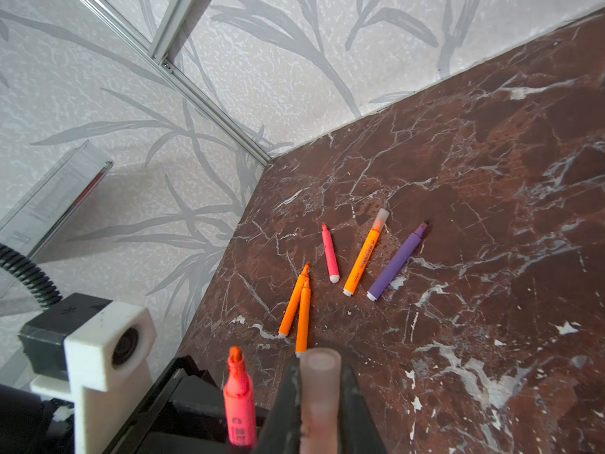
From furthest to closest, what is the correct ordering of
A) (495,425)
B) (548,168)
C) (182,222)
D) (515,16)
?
1. (182,222)
2. (515,16)
3. (548,168)
4. (495,425)

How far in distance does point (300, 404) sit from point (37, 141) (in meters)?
0.770

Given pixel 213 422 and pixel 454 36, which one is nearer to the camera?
pixel 213 422

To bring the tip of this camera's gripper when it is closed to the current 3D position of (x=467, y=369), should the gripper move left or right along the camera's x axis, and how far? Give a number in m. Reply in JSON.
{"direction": "right", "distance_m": 0.151}

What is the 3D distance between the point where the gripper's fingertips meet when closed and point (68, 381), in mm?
131

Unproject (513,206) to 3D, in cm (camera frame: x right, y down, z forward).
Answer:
(23.4, -2.2, 27.0)

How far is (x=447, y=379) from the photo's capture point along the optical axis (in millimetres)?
237

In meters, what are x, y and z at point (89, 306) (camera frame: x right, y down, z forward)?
(-0.114, 0.040, 0.143)

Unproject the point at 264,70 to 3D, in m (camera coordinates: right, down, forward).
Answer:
(-0.091, -0.357, 0.633)

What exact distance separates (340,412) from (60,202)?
0.631 metres

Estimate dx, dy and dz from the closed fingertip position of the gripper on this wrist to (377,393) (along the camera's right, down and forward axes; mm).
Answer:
(79, 120, 180)

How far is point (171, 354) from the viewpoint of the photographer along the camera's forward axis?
2.291ft

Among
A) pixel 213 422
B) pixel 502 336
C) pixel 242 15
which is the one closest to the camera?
pixel 213 422

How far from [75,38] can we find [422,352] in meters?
0.904

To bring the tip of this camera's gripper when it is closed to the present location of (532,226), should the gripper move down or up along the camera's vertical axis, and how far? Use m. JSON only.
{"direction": "up", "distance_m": 0.051}

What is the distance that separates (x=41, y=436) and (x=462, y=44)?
2.197 ft

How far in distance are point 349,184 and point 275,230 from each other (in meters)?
0.207

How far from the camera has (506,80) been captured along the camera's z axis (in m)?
0.359

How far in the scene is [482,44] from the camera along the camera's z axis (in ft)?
1.381

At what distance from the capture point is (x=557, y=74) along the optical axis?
0.308 m

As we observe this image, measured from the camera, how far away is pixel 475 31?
41.3 centimetres

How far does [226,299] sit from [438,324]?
1.553 ft

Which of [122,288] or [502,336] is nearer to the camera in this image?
[502,336]

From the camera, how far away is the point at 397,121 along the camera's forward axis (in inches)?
19.21

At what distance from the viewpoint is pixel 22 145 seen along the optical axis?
55.3 centimetres

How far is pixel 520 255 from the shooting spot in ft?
0.799
